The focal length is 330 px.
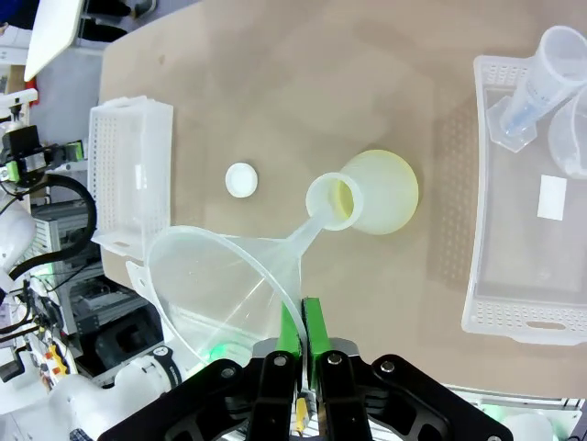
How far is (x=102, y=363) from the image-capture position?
192.1cm

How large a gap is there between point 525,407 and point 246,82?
30.14 inches

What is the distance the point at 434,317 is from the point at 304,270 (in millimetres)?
196

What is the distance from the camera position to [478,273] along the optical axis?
1.205 feet

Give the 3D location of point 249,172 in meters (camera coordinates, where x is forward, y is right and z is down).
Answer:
(0.490, -0.068, -0.082)

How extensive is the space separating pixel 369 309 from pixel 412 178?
19.0 cm

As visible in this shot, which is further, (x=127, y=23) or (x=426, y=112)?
(x=127, y=23)

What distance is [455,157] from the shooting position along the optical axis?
362 millimetres

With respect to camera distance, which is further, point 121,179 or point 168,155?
point 121,179

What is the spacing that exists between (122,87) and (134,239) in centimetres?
33.7

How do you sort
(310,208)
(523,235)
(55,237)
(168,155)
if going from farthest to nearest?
(55,237), (168,155), (523,235), (310,208)

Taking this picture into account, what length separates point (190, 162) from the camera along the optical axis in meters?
0.56

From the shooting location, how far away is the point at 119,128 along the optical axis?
2.068 feet

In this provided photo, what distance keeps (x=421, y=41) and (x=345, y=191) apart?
0.793 feet

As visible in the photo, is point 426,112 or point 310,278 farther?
point 310,278

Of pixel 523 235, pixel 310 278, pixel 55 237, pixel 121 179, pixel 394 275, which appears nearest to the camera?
pixel 523 235

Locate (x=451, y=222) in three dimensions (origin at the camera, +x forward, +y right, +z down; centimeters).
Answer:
(37.7, 19.1, -0.5)

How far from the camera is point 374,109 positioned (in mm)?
398

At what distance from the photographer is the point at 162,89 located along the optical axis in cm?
56.4

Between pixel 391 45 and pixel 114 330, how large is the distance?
2.27m

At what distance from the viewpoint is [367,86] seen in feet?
1.30

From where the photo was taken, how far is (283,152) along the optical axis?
468 millimetres

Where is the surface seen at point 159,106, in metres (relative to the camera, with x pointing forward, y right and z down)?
(0.521, -0.237, -0.210)
